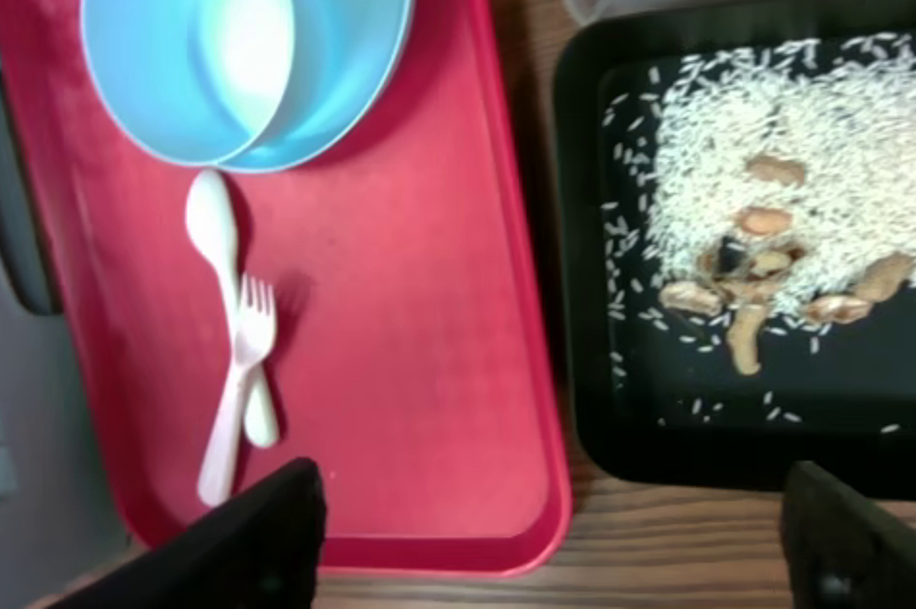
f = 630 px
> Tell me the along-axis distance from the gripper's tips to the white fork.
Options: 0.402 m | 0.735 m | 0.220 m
0.220 m
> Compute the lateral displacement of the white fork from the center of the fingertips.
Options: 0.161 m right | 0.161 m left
0.161 m left
